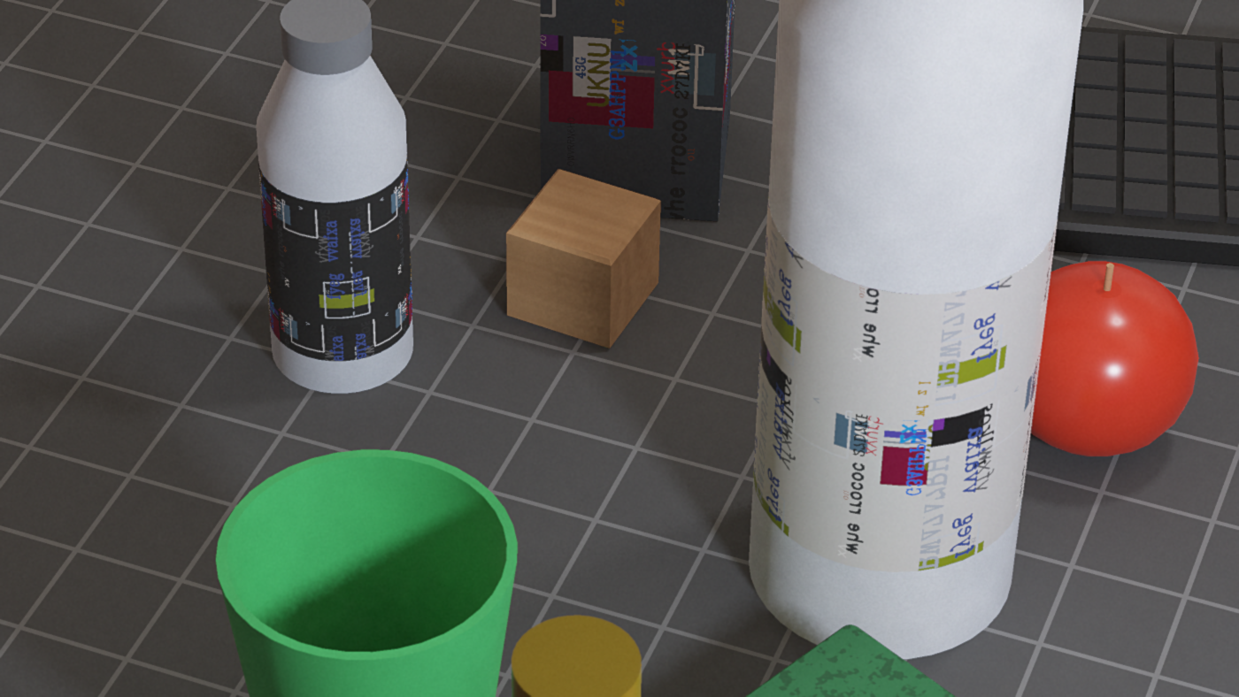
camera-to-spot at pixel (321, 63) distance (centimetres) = 111.8
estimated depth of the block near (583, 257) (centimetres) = 119.6
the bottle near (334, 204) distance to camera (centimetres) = 114.4
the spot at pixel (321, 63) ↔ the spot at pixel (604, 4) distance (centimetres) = 13.7
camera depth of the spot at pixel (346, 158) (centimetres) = 113.3
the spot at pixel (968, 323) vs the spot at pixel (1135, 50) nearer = spot at pixel (968, 323)
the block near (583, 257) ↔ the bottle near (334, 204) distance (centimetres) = 10.0
